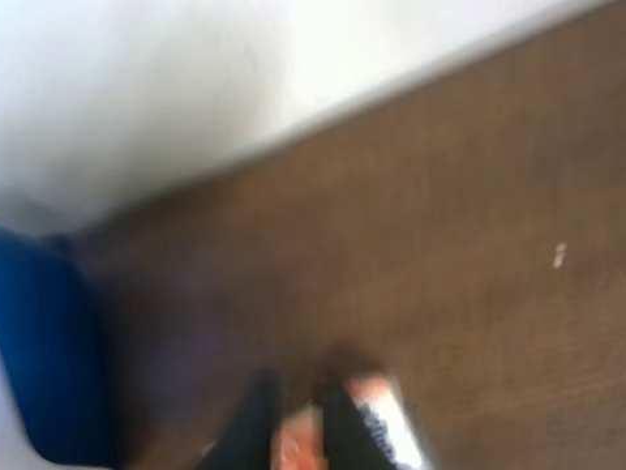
Input: what is distance of the surface at (x=618, y=247) to the camera
Tell me briefly.
Output: 6.2 inches or so.
Input: How far is the surface at (x=441, y=187) from me, looking through this camera? Tell me briefly.
Output: 7.4 inches from the camera.
Input: Can you tell me which is farther away, the surface at (x=624, y=428) or the surface at (x=620, y=158)? Tell me briefly.
Output: the surface at (x=620, y=158)
Input: Can you tell how far the surface at (x=504, y=259) is from the camera? Tell me briefly.
Output: Looks like 6.7 inches.
Input: Which is closer to where the photo was taken from, the surface at (x=18, y=321) or the surface at (x=82, y=144)? Tell me briefly.
Output: The surface at (x=18, y=321) is the nearer one.
Input: Estimate, in the real 3D scene, the distance from the surface at (x=504, y=259) to the surface at (x=618, y=247). Tell me briefly.
Output: That's roughly 1.5 inches.
